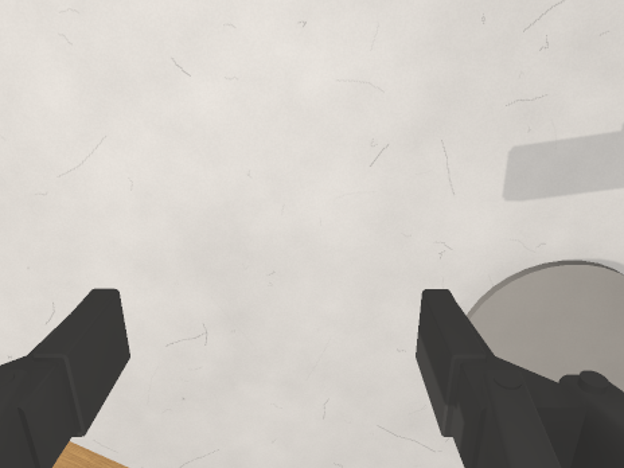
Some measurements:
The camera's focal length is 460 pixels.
In this picture, how far from the camera is the point at (183,51)? Give it in centimetres. Number only. -> 16.2
In this picture, how far from the camera is the point at (230,158)? Give it in centimetres. Number only. -> 17.7
In this picture, how far from the camera is the coaster near (569,322)? Give it in centimetres. Number only. -> 20.3
In this picture, how far from the camera is the point at (344,396)? Give it in centimetres. Number only. -> 22.4
In this picture, how far from the camera is the point at (431,246)? Give it in centimetres. Number only. -> 19.3
In this picture, how far from the camera is the point at (437,167)? Give it in centimetres. Number only. -> 17.9
